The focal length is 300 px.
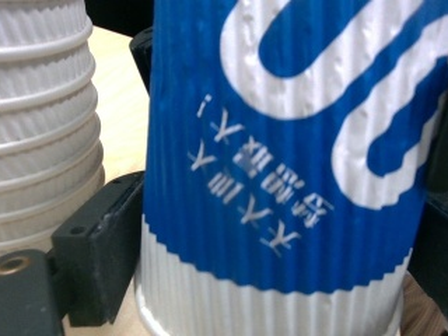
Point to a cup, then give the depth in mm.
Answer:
[255,189], 53 mm

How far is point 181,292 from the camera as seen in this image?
0.216ft

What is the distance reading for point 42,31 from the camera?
0.091m

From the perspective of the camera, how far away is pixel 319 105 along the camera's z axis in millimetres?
47

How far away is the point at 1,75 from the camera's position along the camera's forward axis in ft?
0.290

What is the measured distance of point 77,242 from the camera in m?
0.066

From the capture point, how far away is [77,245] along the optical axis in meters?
0.066

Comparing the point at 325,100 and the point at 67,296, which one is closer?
the point at 325,100

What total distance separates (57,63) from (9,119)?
0.023m

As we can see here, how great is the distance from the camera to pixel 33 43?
0.090 m

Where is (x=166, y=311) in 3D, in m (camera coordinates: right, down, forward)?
(-0.013, 0.033, 0.070)

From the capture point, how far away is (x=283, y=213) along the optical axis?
54 millimetres

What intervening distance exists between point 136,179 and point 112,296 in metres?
0.033

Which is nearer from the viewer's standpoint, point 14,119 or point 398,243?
point 398,243

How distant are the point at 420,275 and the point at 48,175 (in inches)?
4.95

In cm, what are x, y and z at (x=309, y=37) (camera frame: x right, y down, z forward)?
(1.3, -1.9, 4.4)

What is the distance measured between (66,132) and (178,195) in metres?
0.075
